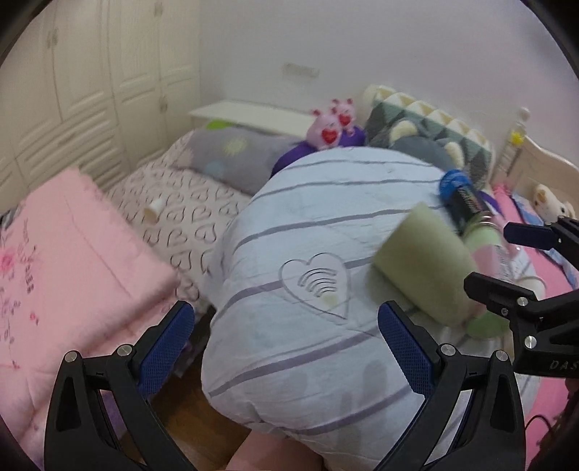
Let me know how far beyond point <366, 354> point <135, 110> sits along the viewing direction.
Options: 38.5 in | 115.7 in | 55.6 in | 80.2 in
38.5 in
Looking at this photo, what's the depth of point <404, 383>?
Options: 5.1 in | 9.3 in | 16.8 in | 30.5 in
5.1 in
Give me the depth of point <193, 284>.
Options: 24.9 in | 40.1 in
24.9 in
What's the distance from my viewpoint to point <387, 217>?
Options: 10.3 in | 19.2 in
10.3 in
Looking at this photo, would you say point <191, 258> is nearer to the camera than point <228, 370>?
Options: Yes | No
No
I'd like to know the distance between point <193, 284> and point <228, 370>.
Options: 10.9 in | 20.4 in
20.4 in
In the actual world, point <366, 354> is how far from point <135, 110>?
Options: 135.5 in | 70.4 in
70.4 in
